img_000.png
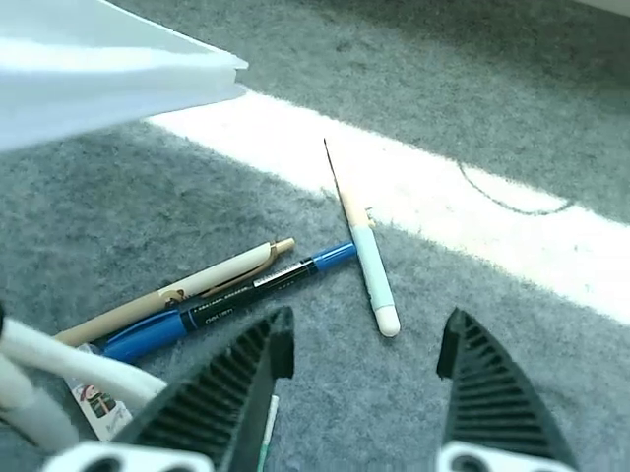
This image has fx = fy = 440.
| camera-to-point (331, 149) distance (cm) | 28.9 |
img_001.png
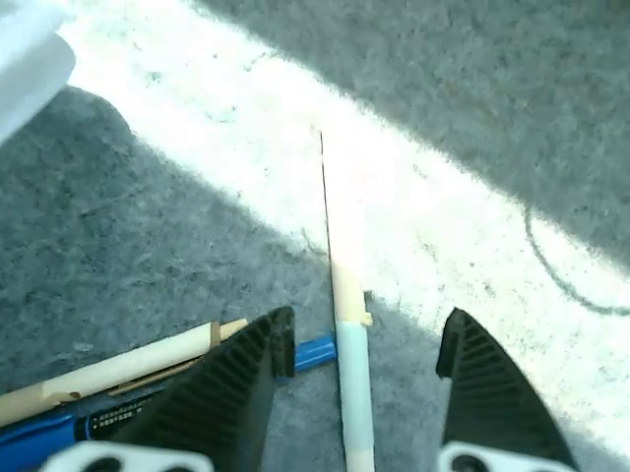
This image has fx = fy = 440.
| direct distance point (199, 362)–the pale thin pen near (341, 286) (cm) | 8.5 |
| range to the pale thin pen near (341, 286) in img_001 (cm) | 17.8 |
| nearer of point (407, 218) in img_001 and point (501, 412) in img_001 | point (501, 412) in img_001 |
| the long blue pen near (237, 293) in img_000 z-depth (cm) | 23.4 |
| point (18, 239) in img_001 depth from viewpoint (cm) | 16.9 |
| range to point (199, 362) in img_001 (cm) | 10.0 |
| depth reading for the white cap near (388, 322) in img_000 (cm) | 23.1 |
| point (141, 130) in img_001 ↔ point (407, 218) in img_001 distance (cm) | 11.0 |
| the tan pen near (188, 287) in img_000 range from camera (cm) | 23.6 |
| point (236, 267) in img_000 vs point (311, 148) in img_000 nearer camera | point (236, 267) in img_000 |
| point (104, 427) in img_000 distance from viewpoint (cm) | 19.9 |
